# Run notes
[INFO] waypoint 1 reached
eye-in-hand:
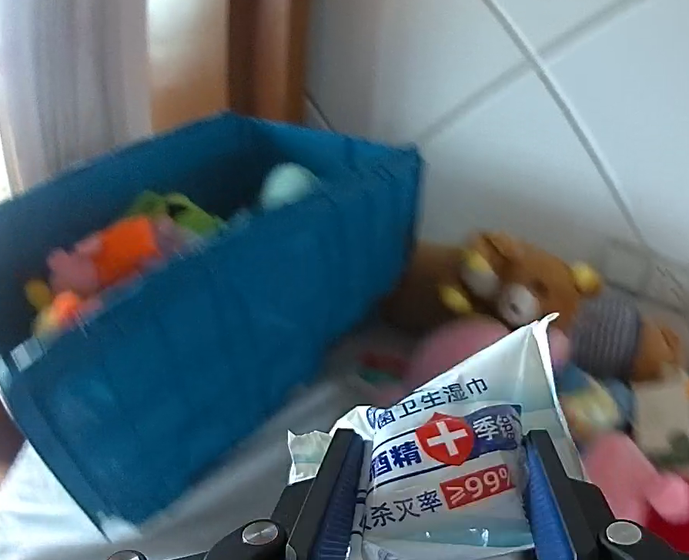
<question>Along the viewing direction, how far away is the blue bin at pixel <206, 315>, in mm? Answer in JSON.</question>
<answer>{"estimate_mm": 406}</answer>
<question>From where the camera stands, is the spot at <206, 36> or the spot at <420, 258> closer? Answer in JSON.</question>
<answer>{"estimate": "spot at <420, 258>"}</answer>
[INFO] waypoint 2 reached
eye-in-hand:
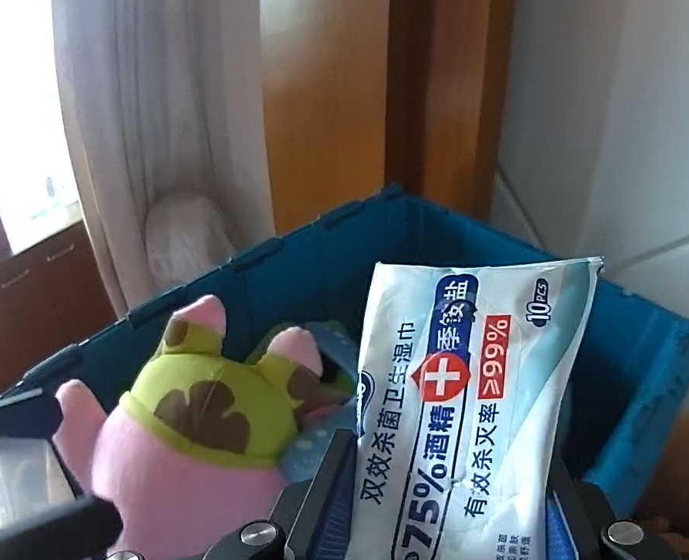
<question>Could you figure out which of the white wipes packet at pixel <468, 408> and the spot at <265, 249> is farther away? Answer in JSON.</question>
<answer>{"estimate": "spot at <265, 249>"}</answer>
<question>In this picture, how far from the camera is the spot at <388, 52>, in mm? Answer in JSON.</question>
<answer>{"estimate_mm": 567}</answer>
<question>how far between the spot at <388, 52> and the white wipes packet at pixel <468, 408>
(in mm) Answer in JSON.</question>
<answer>{"estimate_mm": 562}</answer>
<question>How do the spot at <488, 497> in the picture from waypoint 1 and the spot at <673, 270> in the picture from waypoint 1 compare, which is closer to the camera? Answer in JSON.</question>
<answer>{"estimate": "spot at <488, 497> in the picture from waypoint 1"}</answer>
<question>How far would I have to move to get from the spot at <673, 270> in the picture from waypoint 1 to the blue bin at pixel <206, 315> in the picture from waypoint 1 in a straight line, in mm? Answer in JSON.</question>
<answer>{"estimate_mm": 700}</answer>
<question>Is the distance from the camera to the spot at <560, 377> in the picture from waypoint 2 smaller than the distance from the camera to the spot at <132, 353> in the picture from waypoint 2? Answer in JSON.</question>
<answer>{"estimate": true}</answer>
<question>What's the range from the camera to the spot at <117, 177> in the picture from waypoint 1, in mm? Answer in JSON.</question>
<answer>{"estimate_mm": 681}</answer>
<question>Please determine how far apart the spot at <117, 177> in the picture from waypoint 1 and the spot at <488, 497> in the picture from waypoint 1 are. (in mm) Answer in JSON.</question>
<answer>{"estimate_mm": 736}</answer>
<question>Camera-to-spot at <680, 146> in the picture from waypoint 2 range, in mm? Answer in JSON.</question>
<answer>{"estimate_mm": 462}</answer>
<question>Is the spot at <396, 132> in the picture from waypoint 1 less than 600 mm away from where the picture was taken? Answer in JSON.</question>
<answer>{"estimate": false}</answer>
